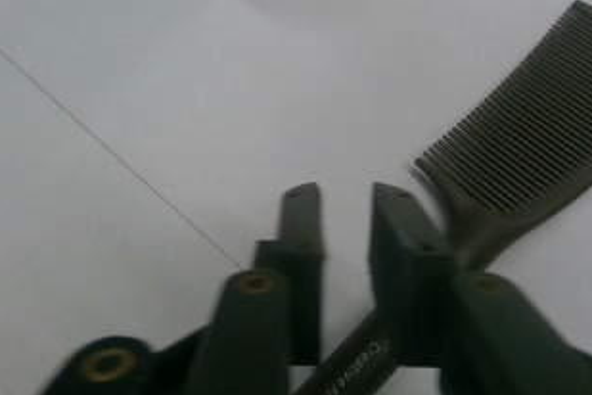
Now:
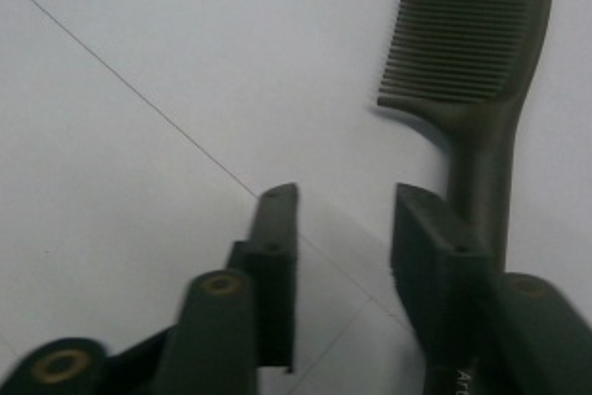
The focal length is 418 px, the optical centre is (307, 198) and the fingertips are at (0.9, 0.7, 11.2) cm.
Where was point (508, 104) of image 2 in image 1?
[513, 224]
